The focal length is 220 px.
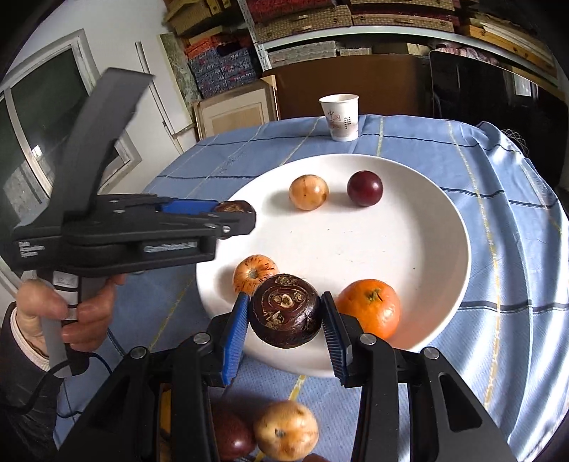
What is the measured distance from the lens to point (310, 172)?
275 mm

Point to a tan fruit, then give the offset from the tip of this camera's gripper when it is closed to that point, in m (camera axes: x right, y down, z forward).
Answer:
(286, 430), offset (-0.001, 0.076, -0.034)

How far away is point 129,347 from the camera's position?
0.189m

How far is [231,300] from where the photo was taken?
178 mm

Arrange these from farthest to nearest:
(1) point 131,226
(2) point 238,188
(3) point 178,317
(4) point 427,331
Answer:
(2) point 238,188 > (3) point 178,317 > (4) point 427,331 > (1) point 131,226

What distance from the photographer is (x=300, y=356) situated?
128 millimetres

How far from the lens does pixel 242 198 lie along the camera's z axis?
0.855 feet

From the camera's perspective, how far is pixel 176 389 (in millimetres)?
46

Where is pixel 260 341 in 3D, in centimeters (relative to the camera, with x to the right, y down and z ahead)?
(-1.8, 7.0, 14.3)

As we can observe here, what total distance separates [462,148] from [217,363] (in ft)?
1.523

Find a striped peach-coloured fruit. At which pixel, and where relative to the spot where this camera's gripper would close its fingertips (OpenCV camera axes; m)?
(254, 272), offset (-0.026, -0.013, 0.041)

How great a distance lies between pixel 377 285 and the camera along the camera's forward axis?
0.127 meters

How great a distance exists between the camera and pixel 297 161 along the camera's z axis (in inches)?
10.87

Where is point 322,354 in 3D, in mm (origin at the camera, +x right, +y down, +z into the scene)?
(24, 74, 130)

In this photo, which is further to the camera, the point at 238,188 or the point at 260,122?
the point at 260,122

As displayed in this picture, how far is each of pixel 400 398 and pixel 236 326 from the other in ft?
0.420

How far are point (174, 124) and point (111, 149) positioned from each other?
156.6 centimetres

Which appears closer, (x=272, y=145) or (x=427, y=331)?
(x=427, y=331)

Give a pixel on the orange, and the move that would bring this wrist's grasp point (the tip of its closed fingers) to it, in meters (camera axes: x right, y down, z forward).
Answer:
(370, 307), offset (0.049, 0.002, -0.010)

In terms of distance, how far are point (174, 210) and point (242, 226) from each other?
0.065 meters
